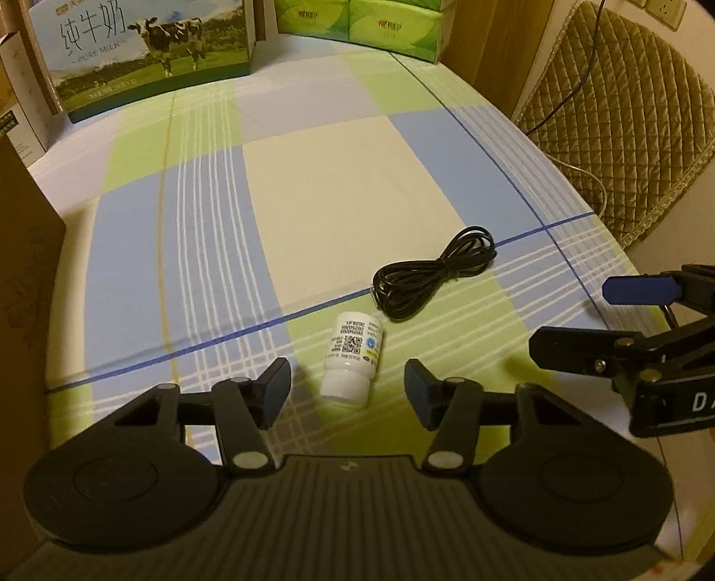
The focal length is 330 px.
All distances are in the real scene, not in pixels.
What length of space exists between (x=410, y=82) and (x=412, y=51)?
8.3cm

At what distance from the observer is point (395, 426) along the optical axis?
6.69 inches

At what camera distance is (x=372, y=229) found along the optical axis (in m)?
0.233

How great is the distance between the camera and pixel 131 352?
0.178 meters

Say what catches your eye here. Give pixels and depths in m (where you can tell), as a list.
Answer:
- coiled black cable (430, 279)
- milk carton box (143, 54): 0.269 m
- checked tablecloth (313, 178): 0.255 m
- small white bottle (354, 357): 0.164 m
- quilted chair (626, 116)

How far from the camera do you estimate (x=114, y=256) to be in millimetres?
211

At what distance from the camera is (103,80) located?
27.3 centimetres

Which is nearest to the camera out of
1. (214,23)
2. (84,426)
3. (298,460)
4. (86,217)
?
(298,460)

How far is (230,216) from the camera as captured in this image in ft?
0.763

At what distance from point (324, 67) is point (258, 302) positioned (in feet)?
1.069

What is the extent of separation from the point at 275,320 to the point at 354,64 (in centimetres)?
35.3

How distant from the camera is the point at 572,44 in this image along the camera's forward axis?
446mm

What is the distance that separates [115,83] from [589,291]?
55.9cm

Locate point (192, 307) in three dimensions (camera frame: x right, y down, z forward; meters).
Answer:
(-0.100, 0.016, 0.197)

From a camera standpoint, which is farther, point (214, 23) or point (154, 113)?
point (154, 113)

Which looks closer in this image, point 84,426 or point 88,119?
point 84,426

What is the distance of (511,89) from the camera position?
697mm

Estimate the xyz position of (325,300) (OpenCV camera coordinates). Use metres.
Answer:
(-0.014, 0.011, 0.205)
